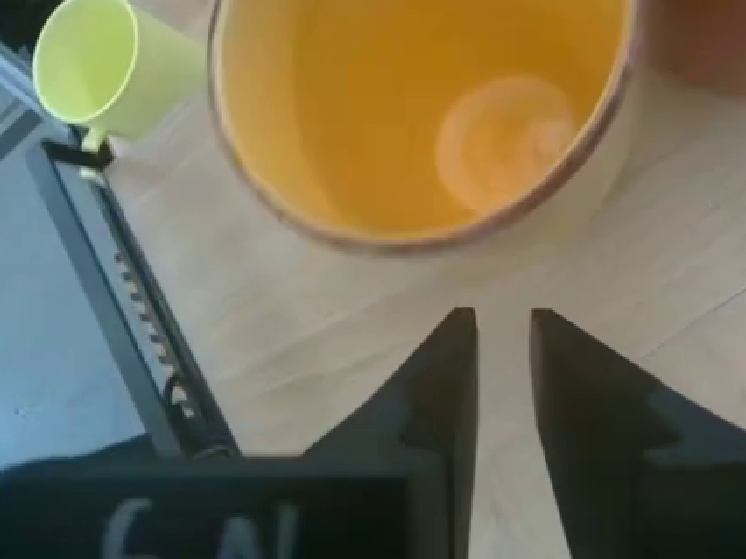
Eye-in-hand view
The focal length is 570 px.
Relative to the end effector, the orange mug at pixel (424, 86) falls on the left.
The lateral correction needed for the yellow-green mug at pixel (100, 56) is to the left.
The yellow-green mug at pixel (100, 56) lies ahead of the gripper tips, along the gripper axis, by 31.0 centimeters.
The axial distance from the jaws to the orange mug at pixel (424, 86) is 8.5 centimeters.
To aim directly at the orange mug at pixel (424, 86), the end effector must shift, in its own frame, up.
